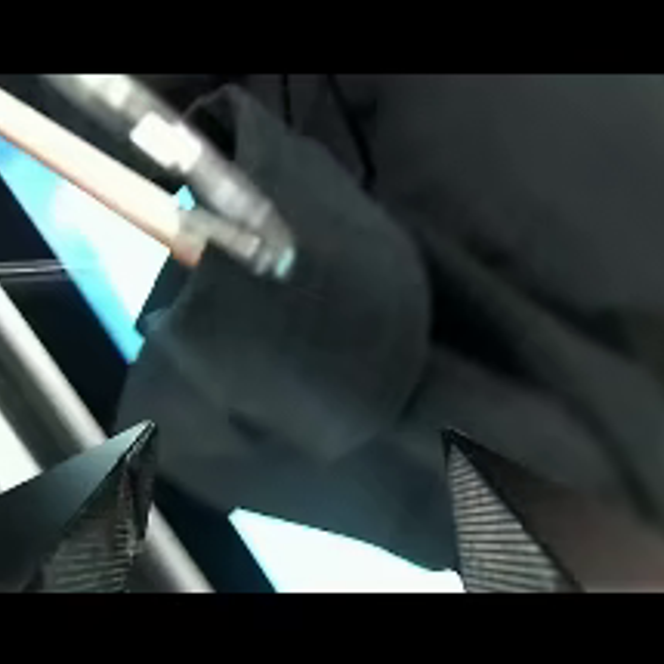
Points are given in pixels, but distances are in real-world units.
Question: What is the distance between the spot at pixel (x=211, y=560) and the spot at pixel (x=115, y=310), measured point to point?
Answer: Measured in 3D, the distance from the spot at pixel (x=211, y=560) to the spot at pixel (x=115, y=310) is 15.8 cm.

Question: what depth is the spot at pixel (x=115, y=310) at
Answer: The scene depth at the spot at pixel (x=115, y=310) is 39.6 cm.

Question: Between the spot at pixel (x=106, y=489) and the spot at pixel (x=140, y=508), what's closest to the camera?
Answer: For the spot at pixel (x=106, y=489) versus the spot at pixel (x=140, y=508), closer to the camera is the spot at pixel (x=106, y=489).

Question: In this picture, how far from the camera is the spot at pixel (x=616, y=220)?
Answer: The spot at pixel (x=616, y=220) appears at a camera distance of 34.2 cm.

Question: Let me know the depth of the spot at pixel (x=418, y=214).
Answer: Measured from the camera, the spot at pixel (x=418, y=214) is 35.9 cm away.

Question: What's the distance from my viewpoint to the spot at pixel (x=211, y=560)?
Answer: From the viewpoint of this photo, the spot at pixel (x=211, y=560) is 41.1 cm away.

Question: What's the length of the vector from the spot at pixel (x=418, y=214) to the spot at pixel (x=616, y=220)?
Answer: The vector from the spot at pixel (x=418, y=214) to the spot at pixel (x=616, y=220) has a length of 9.0 cm.

